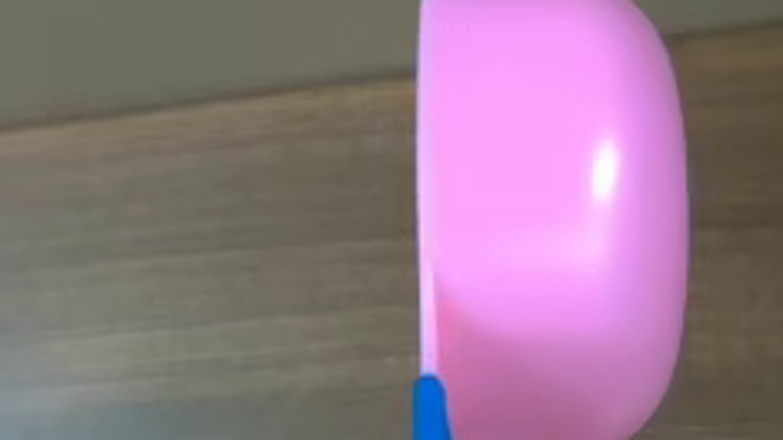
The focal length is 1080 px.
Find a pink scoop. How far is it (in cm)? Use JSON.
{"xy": [551, 151], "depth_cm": 13.2}
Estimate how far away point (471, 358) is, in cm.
13.5
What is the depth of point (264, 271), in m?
0.550
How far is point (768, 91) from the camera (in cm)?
53.9
